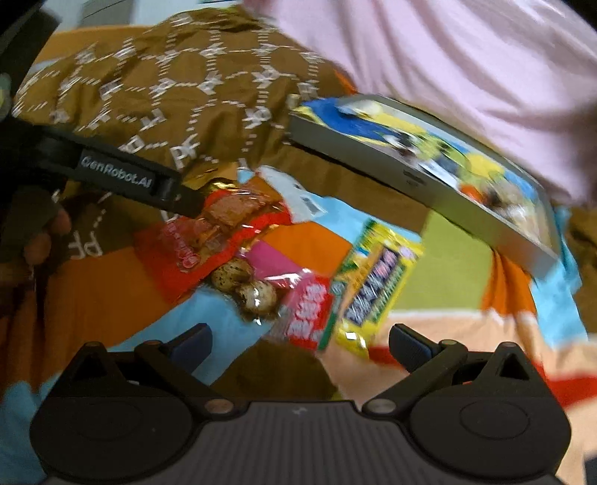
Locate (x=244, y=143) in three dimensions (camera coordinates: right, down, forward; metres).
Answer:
(-0.064, -0.131, 0.291)

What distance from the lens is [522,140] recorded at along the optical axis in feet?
1.07

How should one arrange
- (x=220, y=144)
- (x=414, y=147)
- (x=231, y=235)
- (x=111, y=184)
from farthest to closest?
1. (x=414, y=147)
2. (x=220, y=144)
3. (x=231, y=235)
4. (x=111, y=184)

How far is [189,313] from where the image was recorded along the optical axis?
175 millimetres

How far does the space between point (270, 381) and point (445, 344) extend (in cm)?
10.3

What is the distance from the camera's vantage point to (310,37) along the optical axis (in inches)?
16.59

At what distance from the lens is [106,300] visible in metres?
0.15

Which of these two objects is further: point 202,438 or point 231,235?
point 231,235

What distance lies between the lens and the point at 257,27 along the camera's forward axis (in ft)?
1.08

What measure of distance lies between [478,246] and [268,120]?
27.2cm

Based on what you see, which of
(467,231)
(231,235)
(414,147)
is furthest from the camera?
(414,147)

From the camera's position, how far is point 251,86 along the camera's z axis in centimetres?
29.4

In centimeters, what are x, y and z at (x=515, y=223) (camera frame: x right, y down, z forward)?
(21.9, -3.7, 21.9)

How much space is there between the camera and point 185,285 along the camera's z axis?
0.595ft

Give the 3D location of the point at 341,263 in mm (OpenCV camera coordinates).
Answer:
(32, 3, 219)

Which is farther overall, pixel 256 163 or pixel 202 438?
pixel 256 163

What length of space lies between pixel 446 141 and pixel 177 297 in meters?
0.46

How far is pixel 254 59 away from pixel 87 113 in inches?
9.14

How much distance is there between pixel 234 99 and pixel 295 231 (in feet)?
0.61

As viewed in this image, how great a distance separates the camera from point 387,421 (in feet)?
0.17

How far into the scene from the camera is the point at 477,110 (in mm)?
345

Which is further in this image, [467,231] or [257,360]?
[467,231]

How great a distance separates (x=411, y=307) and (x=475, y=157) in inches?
13.31
